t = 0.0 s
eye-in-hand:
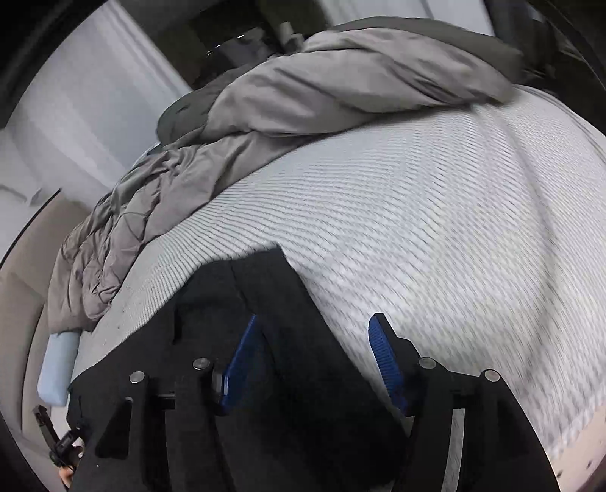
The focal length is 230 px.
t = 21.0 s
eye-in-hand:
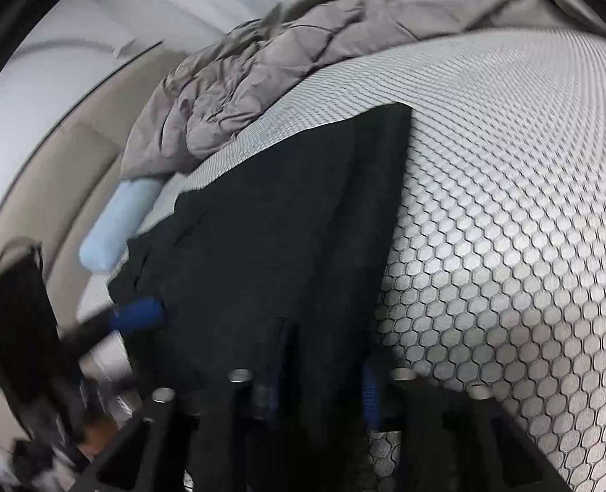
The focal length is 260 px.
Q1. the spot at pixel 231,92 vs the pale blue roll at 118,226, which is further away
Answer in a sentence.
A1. Of the pair the spot at pixel 231,92 and the pale blue roll at 118,226, the one farther out is the pale blue roll at 118,226.

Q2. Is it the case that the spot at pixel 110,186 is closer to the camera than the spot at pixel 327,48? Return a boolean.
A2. false

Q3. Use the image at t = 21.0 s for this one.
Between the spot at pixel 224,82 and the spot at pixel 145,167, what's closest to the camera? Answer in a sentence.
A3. Of the spot at pixel 224,82 and the spot at pixel 145,167, nearest the camera position is the spot at pixel 224,82.

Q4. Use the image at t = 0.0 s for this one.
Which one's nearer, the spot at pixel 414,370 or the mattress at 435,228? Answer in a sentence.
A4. When the spot at pixel 414,370 and the mattress at 435,228 are compared by distance to the camera, the closer is the spot at pixel 414,370.

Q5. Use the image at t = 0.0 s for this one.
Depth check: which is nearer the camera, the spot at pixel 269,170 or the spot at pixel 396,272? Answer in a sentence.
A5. Between the spot at pixel 269,170 and the spot at pixel 396,272, the one that comes first in depth is the spot at pixel 396,272.

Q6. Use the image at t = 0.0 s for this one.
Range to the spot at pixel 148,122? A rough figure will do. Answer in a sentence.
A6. The camera sees the spot at pixel 148,122 at a depth of 1433 millimetres.

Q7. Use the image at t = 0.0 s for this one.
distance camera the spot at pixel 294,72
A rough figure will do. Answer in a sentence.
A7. Relative to the camera, the spot at pixel 294,72 sits at a depth of 366 millimetres.

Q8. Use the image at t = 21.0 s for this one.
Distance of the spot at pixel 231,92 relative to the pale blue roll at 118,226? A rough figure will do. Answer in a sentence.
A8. The distance from the pale blue roll at 118,226 to the spot at pixel 231,92 is 583 millimetres.

